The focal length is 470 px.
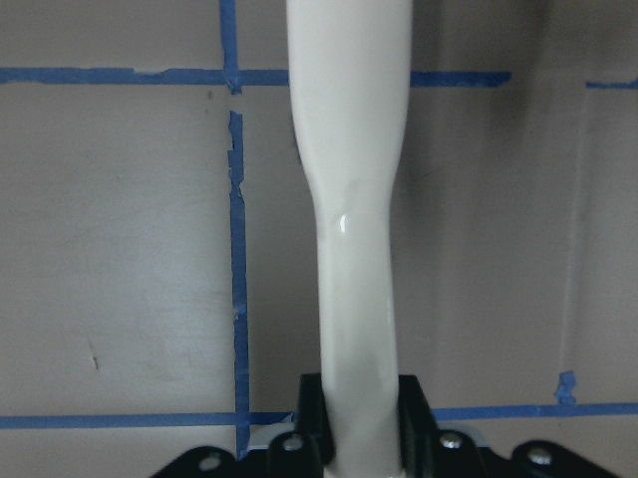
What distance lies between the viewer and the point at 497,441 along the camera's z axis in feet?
1.202

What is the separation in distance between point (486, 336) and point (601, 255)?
10.1cm

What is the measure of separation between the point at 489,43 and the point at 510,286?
169 millimetres

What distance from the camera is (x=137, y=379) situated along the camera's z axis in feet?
1.118

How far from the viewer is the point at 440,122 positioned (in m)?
0.313

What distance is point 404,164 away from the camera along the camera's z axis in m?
0.318

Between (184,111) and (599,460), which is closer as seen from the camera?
(184,111)

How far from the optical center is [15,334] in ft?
1.080

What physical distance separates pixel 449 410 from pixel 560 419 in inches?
3.50

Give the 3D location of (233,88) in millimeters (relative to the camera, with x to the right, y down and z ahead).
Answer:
(-60, -97, 302)

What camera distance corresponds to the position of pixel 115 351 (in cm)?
33.6

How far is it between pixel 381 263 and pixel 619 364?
1.002 feet

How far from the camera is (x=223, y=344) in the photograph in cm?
33.9

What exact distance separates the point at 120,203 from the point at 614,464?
1.386 ft

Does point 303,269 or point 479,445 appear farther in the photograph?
point 303,269

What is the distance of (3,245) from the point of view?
0.316m

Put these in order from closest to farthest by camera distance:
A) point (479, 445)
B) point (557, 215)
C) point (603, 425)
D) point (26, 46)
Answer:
point (479, 445) < point (26, 46) < point (557, 215) < point (603, 425)

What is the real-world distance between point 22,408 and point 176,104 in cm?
25.1

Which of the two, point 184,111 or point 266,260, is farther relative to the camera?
point 266,260

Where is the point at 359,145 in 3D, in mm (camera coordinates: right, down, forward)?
(10, -28, 141)

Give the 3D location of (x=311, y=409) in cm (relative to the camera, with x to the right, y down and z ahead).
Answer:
(-0.4, 4.9, 13.4)

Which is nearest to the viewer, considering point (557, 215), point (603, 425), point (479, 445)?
point (479, 445)

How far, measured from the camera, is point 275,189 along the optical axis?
317mm
